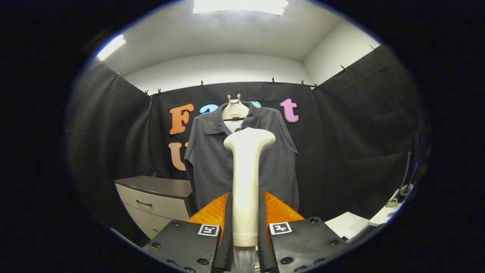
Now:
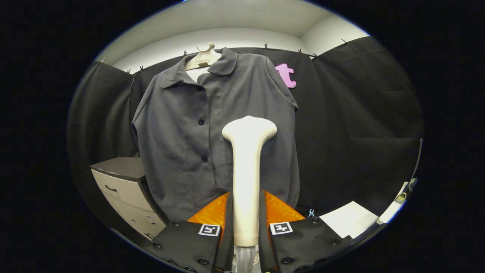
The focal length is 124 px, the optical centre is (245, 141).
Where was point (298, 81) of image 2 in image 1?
[300, 115]
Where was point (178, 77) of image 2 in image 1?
[220, 128]
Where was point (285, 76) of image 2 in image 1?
[289, 111]
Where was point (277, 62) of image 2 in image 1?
[283, 97]
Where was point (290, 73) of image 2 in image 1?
[293, 108]
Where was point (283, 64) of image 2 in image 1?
[287, 99]
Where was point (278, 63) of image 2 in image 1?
[284, 99]
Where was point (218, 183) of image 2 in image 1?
hidden
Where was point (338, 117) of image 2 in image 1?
[334, 144]
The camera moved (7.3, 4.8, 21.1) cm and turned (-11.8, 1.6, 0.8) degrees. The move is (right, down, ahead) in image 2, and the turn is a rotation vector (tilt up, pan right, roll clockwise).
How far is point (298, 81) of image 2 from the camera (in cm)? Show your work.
Same point in image 1: (300, 115)
Lens distortion: too large to triangulate
Depth ≈ 93.8 cm
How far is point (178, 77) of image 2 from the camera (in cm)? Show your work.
Same point in image 1: (220, 128)
Lens distortion: too large to triangulate
Depth ≈ 27.6 cm
